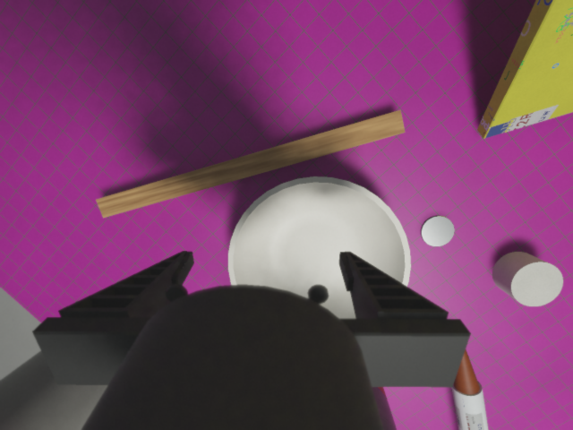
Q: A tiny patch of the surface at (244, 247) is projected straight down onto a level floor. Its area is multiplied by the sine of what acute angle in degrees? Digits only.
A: 35
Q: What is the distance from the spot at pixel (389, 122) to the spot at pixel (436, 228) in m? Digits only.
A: 0.070
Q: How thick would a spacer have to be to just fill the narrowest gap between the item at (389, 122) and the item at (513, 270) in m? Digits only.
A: 0.099
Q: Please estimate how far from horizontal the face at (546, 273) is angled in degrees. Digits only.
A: 0
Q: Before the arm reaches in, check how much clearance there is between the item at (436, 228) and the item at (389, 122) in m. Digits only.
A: 0.054
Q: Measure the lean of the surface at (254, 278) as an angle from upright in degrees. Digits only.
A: 44
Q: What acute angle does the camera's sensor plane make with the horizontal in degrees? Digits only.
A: 13
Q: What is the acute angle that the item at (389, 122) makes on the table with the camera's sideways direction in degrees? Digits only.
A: 16
